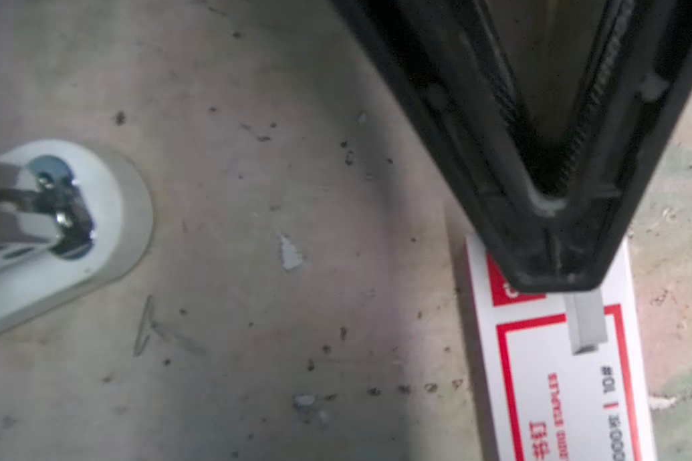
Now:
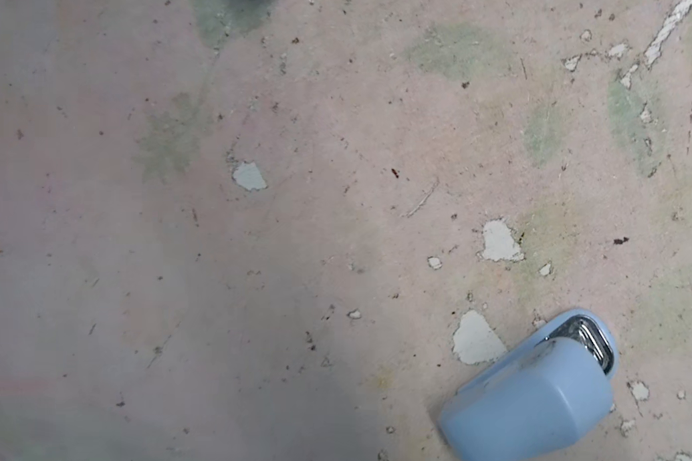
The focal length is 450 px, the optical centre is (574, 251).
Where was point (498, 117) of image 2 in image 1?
out of view
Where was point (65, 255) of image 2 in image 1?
out of view
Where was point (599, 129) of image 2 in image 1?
out of view
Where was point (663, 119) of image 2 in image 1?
out of view
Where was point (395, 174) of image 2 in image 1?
out of view
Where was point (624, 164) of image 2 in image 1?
out of view
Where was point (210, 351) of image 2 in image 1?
out of view
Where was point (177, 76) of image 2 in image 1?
out of view
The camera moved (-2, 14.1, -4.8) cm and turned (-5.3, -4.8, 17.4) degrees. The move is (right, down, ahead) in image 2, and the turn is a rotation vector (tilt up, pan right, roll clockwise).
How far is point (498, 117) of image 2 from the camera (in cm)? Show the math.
Same point in image 1: out of view, so can't triangulate
Estimated depth ≈ 15.9 cm
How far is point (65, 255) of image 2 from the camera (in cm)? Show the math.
Same point in image 1: out of view, so can't triangulate
Estimated depth ≈ 17.1 cm
